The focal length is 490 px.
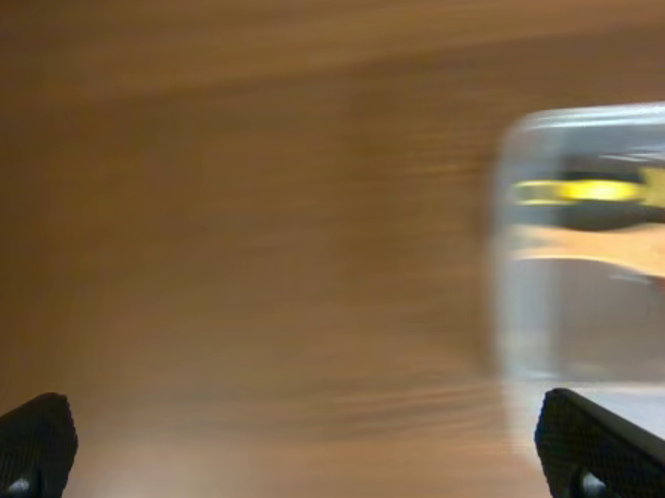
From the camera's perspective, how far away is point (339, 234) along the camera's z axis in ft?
1.19

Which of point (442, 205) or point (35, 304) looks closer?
point (442, 205)

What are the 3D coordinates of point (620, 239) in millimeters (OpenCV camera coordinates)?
(198, -7, 344)

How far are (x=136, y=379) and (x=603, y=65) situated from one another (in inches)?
16.18

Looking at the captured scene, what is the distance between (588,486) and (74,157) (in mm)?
397

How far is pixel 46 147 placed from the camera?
37.7cm

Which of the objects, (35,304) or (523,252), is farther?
(35,304)

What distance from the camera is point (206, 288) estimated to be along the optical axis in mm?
370

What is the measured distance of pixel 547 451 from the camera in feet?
0.31

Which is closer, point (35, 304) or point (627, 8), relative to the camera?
point (627, 8)

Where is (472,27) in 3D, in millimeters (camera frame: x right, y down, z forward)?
(99, -157, 350)

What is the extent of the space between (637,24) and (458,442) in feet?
1.04

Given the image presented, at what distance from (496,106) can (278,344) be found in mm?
233

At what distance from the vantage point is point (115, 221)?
0.37 meters

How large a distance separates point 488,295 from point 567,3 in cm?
21.1

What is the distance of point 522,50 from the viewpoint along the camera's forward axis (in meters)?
0.35

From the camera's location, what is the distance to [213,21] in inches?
14.34

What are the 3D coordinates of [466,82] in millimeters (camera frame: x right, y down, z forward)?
(95, -119, 351)

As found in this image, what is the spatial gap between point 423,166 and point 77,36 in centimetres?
28.7

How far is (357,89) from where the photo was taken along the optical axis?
0.36 metres

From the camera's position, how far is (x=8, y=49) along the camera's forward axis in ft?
1.24
